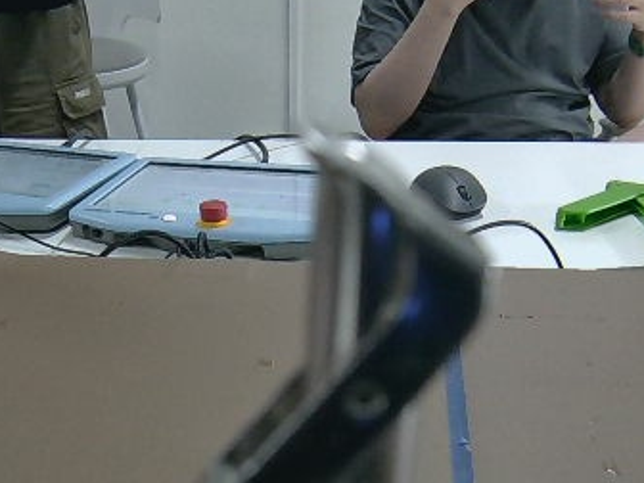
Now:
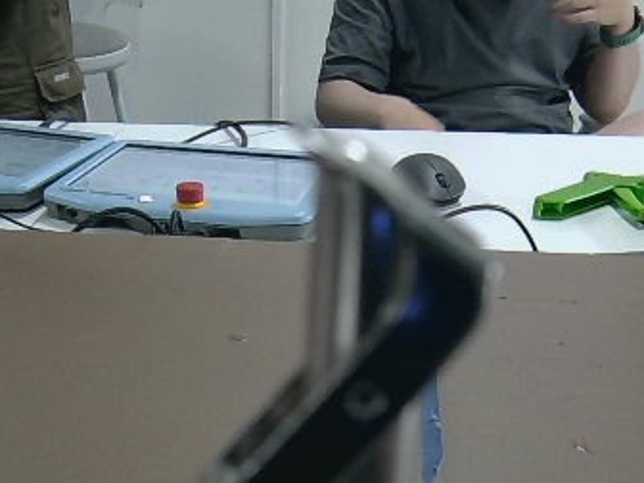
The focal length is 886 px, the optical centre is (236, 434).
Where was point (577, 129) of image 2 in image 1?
[598, 134]
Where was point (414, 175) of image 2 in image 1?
[434, 187]
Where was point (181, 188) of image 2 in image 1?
[204, 207]
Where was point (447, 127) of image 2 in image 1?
[467, 136]
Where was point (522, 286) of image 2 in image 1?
[548, 303]
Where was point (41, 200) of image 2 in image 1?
[66, 220]
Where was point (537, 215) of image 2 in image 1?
[560, 226]
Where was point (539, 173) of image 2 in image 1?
[561, 183]
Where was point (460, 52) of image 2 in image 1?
[479, 61]
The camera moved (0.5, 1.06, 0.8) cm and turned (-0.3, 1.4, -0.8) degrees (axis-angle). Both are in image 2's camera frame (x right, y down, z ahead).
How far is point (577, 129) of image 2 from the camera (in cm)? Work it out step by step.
In image 1: (598, 134)
Lens distortion: small
With the camera's turn undone = (598, 134) rotated by (0.3, -1.4, 0.8) degrees = (578, 137)
Shift in y = 137 − 129 = 8 px, too small to triangulate
Depth ≈ 162.7 cm
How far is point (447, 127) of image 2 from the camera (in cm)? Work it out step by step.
In image 1: (467, 136)
Lens distortion: small
With the camera's turn undone = (467, 136) rotated by (0.3, -1.4, 0.8) degrees = (449, 136)
Shift in y = 136 − 127 = 9 px, too small to triangulate
Depth ≈ 155.3 cm
